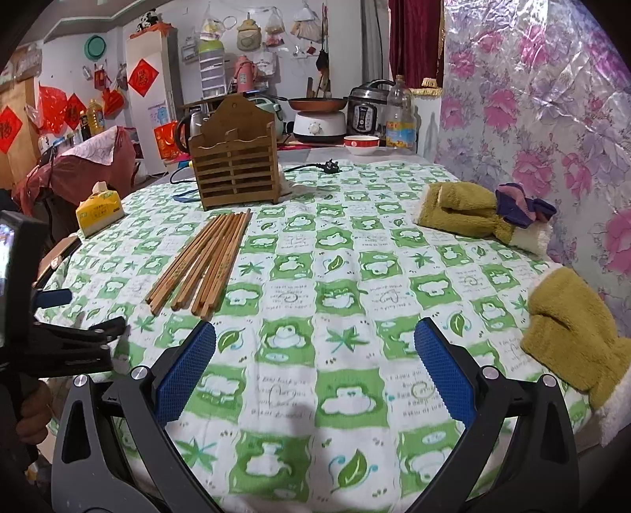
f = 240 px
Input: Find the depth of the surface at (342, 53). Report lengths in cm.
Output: Estimated at 168.3 cm.
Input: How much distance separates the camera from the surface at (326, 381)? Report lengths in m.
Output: That's 0.144 m.
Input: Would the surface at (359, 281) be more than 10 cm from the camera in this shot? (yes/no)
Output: Yes.
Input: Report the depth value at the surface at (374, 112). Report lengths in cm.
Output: Around 82.2 cm.
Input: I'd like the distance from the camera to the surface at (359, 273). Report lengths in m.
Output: Around 0.238 m.
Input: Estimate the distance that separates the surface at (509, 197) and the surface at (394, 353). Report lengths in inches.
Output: Straight line: 10.6 in.
